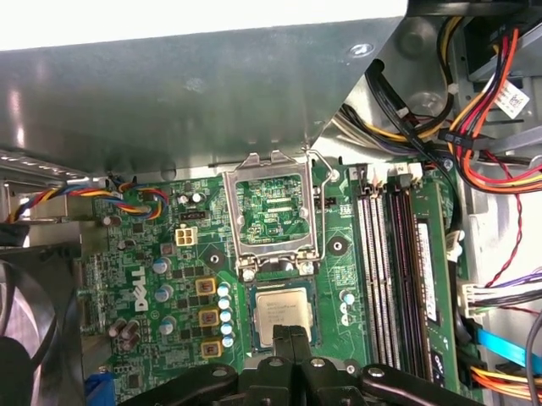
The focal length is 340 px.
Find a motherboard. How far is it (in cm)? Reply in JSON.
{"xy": [334, 253], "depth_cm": 20.6}
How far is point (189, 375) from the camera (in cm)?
10.1
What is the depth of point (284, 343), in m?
0.137
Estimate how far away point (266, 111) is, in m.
0.117
